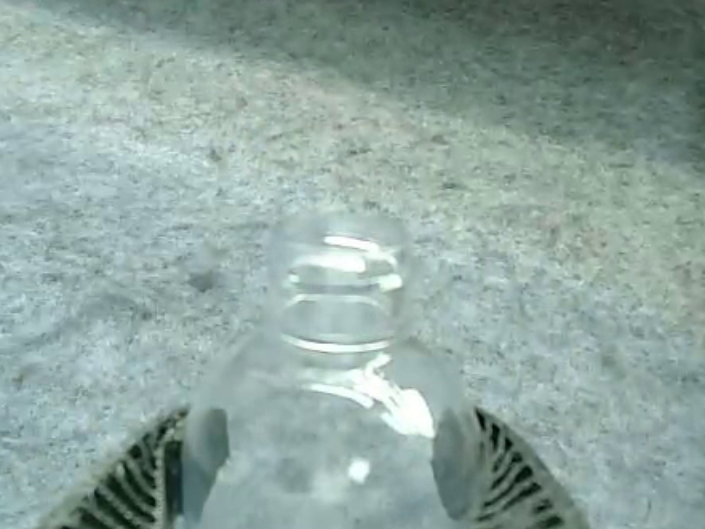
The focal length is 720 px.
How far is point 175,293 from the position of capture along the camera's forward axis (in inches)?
9.42

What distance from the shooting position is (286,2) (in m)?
0.361

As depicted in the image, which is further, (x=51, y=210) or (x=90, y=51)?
(x=90, y=51)

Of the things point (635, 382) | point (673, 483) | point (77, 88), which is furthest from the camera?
point (77, 88)

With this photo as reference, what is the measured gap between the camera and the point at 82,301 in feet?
0.772

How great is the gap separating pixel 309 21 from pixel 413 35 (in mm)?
51

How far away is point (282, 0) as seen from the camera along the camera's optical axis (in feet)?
1.186

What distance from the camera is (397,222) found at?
0.265 meters

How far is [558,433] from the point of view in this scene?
0.212 m

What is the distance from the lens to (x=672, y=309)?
245 millimetres

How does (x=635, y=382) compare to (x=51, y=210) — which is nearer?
(x=635, y=382)

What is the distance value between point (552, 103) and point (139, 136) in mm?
174

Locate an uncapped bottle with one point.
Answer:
(328, 376)

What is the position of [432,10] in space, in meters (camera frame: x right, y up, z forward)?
(0.039, 0.125, 0.360)

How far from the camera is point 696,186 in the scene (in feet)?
0.934

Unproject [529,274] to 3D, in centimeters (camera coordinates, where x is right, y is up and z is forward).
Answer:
(6.1, -0.3, 25.2)

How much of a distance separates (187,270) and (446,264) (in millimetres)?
90

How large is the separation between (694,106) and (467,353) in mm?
171
